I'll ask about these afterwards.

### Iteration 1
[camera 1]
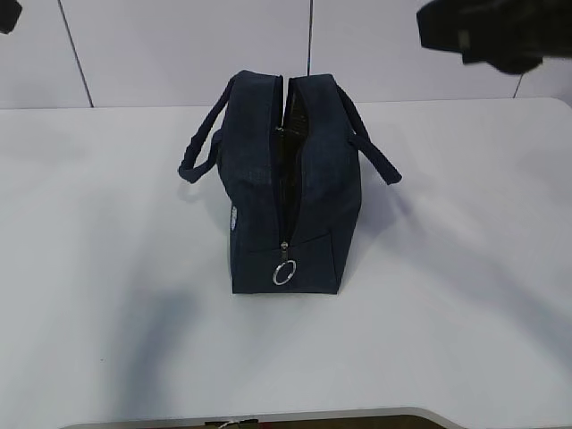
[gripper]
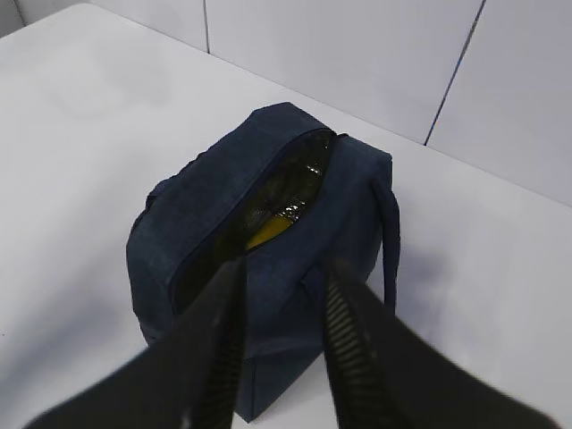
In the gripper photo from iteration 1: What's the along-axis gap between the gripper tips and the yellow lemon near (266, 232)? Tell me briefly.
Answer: Approx. 0.182 metres.

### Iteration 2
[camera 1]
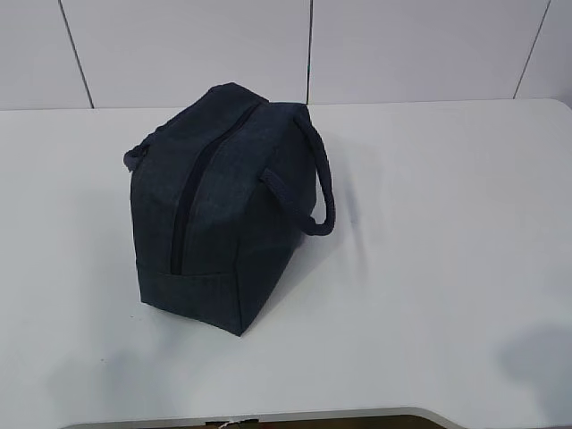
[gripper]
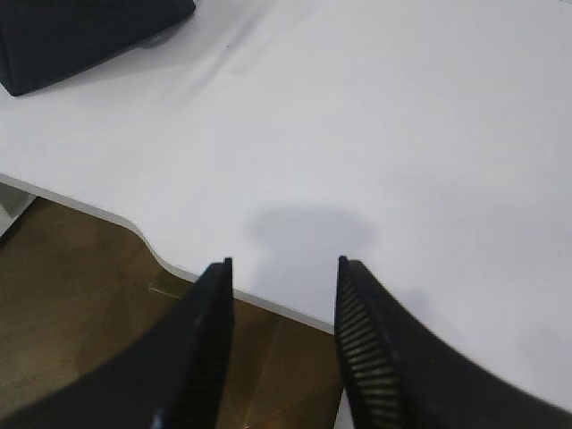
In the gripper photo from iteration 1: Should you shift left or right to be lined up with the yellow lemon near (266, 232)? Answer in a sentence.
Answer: The answer is left.
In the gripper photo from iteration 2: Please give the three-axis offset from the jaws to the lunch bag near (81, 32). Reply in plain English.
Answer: Approximately 0.190 metres to the left, 0.043 metres up and 0.364 metres forward.
